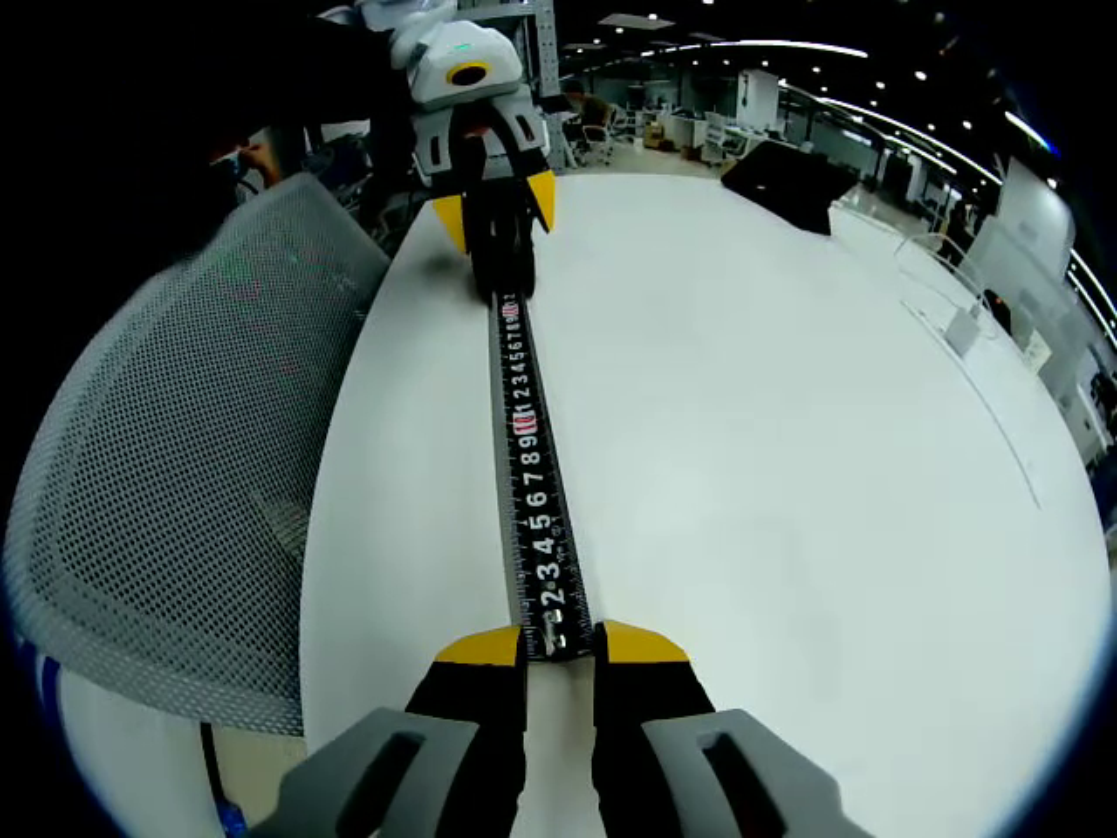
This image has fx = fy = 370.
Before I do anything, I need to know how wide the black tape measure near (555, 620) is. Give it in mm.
24 millimetres

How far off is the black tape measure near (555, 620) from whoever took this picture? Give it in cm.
11.7 centimetres

